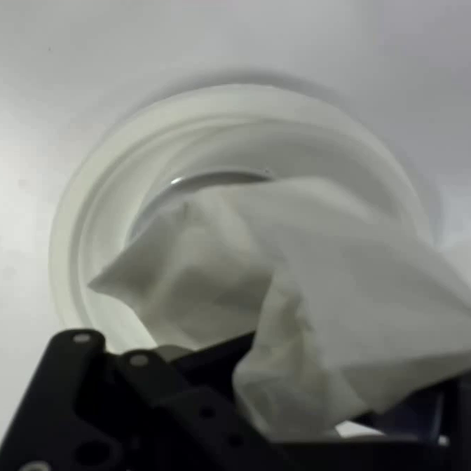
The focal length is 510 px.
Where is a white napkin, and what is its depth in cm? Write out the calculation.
Pixel: (274, 258)
Edge pixels: (182, 200), (409, 393)
Apparent size = sqrt((409 - 182)^2 + (393 - 200)^2) = 298 px
True size: about 7.7 cm
Depth = focal length * true size / apparent size = 510 * 7.7 / 298 = 13.2 cm
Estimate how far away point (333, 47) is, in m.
0.185
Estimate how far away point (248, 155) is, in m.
0.200
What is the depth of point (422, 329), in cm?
11.8
